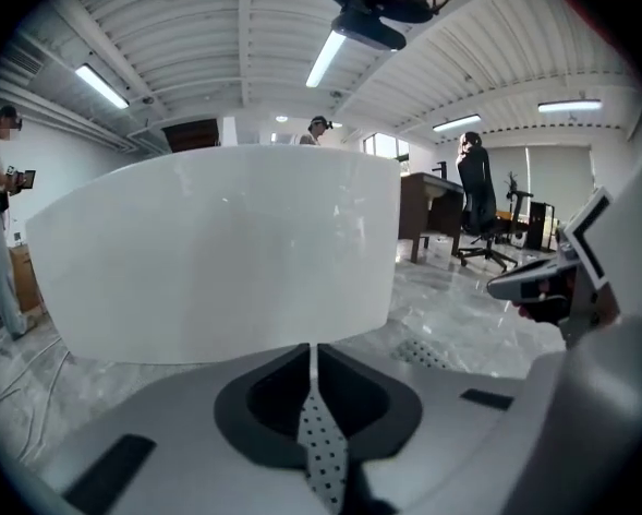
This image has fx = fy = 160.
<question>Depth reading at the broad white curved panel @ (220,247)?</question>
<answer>about 32.5 centimetres</answer>
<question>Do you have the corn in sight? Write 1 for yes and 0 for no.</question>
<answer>0</answer>
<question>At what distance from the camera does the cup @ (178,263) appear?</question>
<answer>I can't find the cup in this picture.</answer>
